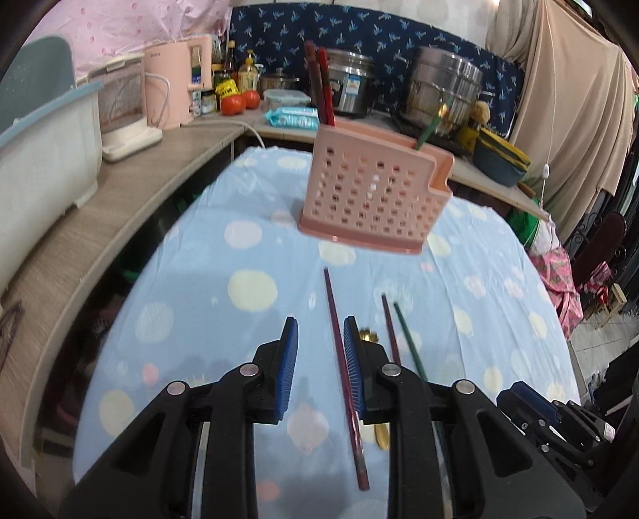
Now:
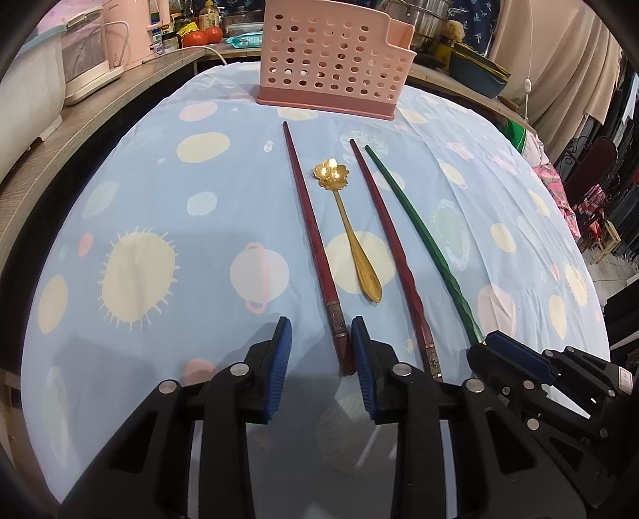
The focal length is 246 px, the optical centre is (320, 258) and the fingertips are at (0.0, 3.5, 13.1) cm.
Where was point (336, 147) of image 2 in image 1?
[370, 305]
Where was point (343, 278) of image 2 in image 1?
[365, 434]
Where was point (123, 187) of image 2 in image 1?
[179, 320]
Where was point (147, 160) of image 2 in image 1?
[199, 292]
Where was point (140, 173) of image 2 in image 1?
[195, 308]
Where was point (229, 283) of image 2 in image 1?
[287, 434]
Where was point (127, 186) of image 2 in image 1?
[183, 320]
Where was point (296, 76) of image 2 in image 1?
[339, 213]
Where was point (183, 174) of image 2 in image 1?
[238, 324]
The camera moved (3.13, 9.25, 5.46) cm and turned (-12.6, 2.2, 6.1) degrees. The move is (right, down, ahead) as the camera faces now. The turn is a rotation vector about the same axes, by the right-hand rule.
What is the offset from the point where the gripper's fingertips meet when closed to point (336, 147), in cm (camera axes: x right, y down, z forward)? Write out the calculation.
Same point in image 1: (370, 305)
Lens distortion: too large to triangulate
Depth by eye ≈ 21.7 cm
Right of the camera ≈ 1.5 cm
Down from the camera ≈ -10.6 cm
Offset = (right, down, depth) - fingertips = (1.5, -10.6, 21.7) - (0.0, 3.5, 13.1) = (1.5, -14.1, 8.6) cm
Between the fingers? no
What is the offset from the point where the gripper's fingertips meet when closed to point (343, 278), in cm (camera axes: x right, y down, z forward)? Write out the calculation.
Same point in image 1: (365, 434)
Lens distortion: too large to triangulate
Depth by eye ≈ 14.4 cm
Right of the camera = (x - centre x) × depth / focal length = (343 - 320) × 14.4 / 246 = 1.3 cm
Down from the camera = (y - centre y) × depth / focal length = (278 - 258) × 14.4 / 246 = 1.2 cm
Offset = (right, down, depth) - fingertips = (1.3, 1.2, 14.4) - (0.0, 3.5, 13.1) = (1.3, -2.3, 1.3) cm
Between the fingers? no
